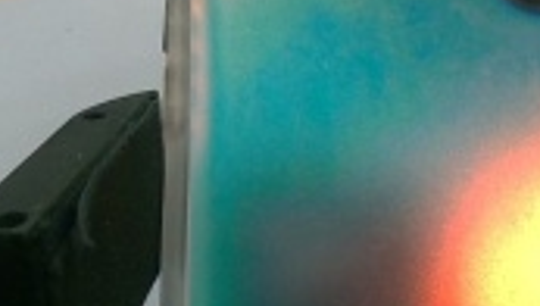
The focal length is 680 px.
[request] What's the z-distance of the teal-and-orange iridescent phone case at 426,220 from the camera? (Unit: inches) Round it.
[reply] about 3 inches
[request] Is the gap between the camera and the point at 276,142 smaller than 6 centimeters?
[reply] no
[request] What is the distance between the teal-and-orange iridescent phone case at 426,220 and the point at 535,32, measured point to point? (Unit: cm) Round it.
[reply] about 3 centimeters
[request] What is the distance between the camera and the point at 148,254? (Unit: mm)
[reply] about 87 millimeters
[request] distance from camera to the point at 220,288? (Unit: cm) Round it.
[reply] about 8 centimeters
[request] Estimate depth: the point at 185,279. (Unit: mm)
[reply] about 85 millimeters
